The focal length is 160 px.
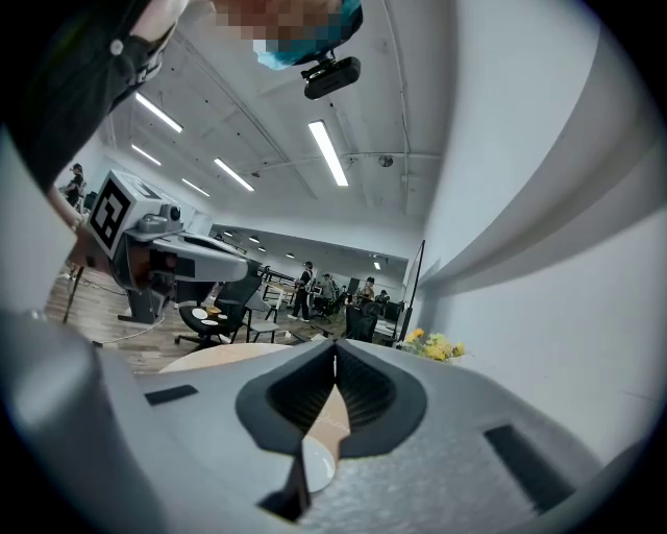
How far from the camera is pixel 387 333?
213.5 centimetres

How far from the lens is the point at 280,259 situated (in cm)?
546.8

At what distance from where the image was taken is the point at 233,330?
1315mm

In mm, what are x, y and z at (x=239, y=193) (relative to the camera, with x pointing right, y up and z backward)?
(-3731, 2744, -5289)

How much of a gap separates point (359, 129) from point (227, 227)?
583.8 cm

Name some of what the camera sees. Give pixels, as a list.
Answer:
- plate (316,466)

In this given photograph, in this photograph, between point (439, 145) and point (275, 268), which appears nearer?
point (439, 145)

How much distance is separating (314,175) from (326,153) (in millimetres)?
1437

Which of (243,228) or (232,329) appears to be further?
(243,228)

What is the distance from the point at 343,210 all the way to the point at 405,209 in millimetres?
1474

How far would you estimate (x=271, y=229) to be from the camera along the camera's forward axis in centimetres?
437.4

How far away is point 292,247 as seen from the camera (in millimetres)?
5376

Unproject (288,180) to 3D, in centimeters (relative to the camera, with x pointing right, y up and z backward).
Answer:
(-122.8, 217.2, -375.8)

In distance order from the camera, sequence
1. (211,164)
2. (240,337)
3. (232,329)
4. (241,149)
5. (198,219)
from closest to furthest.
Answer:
(232,329) < (240,337) < (241,149) < (211,164) < (198,219)

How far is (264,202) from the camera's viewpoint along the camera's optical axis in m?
4.768

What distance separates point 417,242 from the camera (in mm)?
2911

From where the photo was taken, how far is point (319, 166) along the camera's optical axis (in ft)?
9.442

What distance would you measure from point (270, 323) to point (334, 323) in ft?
10.203
